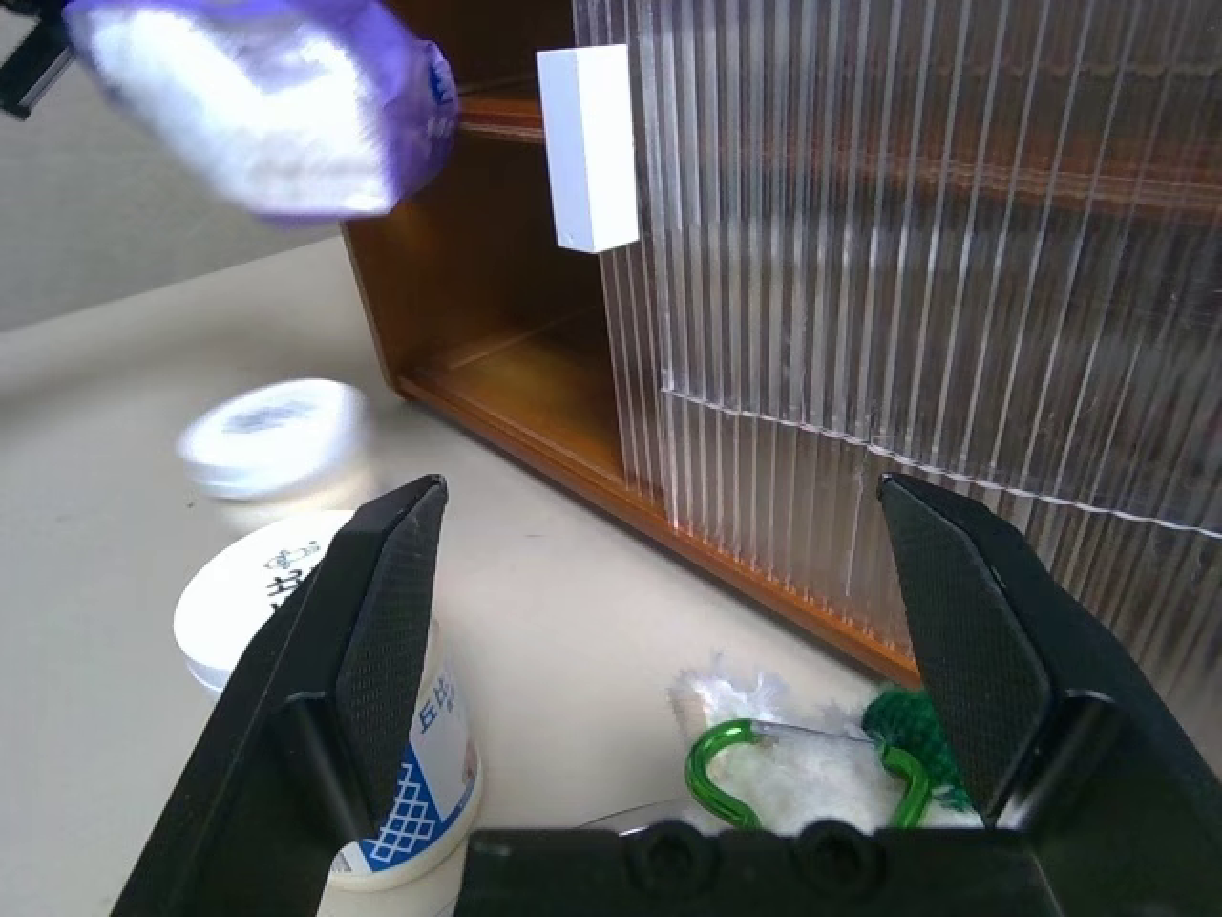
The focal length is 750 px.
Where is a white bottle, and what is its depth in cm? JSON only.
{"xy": [273, 453], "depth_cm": 22.0}
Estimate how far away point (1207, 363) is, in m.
0.137
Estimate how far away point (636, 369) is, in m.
0.264
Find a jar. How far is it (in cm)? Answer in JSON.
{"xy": [249, 581], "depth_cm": 17.3}
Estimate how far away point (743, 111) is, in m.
0.187
